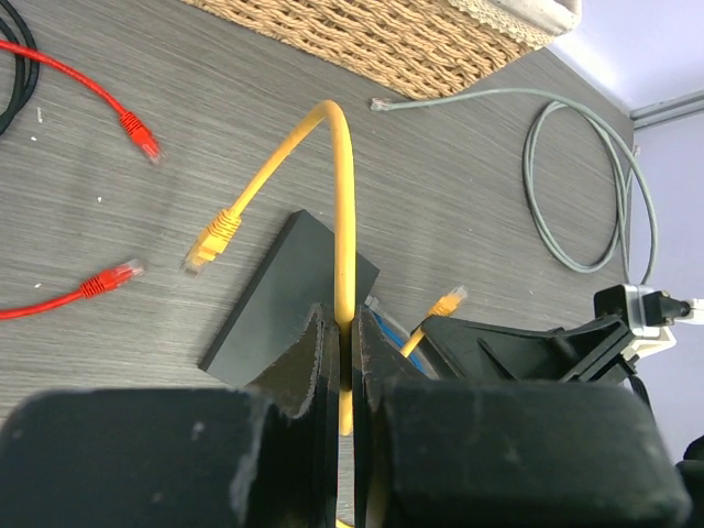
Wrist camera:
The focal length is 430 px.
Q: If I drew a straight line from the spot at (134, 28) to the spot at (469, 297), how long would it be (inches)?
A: 16.9 inches.
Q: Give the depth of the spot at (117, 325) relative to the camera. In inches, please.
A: 12.4 inches.
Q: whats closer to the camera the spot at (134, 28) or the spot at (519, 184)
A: The spot at (134, 28).
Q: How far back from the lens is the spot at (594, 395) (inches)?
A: 1.4 inches.
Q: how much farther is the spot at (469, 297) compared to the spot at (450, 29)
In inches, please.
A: 5.8 inches.
